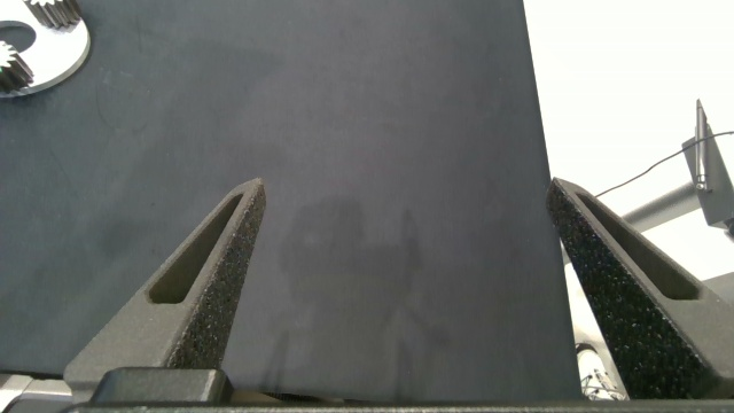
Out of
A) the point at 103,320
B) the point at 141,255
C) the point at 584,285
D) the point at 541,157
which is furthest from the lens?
the point at 541,157

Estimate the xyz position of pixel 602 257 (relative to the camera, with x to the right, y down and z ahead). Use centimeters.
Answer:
(5.8, 1.3, 9.3)

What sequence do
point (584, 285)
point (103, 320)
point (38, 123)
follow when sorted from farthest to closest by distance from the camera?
point (38, 123), point (103, 320), point (584, 285)

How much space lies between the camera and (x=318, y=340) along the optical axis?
12.46 inches

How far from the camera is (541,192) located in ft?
1.390

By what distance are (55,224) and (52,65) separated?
17.0 cm

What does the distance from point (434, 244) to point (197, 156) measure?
0.816ft

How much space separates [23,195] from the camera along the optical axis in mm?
319

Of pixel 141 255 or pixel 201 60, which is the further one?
pixel 201 60

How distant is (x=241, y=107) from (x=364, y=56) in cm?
16.4

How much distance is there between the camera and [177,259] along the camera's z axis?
8.7cm

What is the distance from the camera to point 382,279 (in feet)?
1.144

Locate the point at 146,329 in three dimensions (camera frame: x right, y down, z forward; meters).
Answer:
(-0.043, 0.023, 0.071)

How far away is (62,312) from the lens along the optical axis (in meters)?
0.289

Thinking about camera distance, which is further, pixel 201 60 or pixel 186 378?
pixel 201 60

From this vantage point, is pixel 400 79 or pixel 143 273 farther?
pixel 400 79

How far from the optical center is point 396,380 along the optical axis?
0.315 metres

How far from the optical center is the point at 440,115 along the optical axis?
441 millimetres

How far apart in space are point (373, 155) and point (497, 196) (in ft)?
0.470

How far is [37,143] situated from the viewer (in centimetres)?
33.9

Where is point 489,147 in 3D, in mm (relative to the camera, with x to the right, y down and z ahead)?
(137, -70, 435)

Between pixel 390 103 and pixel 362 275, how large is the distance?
0.678 feet

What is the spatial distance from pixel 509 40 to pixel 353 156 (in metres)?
0.304
